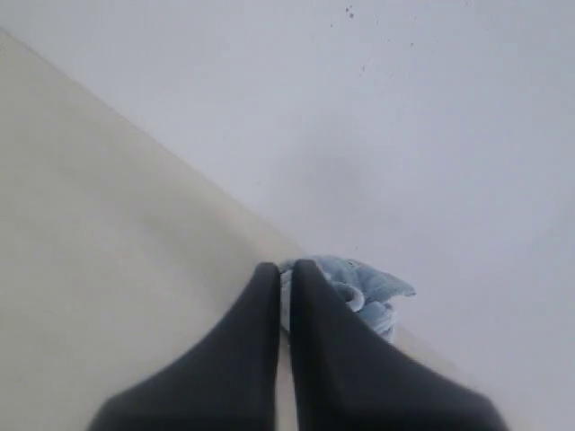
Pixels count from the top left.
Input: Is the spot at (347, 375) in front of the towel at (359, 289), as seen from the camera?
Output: Yes
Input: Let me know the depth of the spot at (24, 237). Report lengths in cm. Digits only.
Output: 36.2
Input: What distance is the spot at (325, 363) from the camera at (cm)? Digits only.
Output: 6.8
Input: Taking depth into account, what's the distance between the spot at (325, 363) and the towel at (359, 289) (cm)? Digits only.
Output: 49.9
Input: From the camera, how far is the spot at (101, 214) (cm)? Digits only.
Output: 45.2
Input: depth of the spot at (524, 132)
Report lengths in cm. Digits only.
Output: 61.7
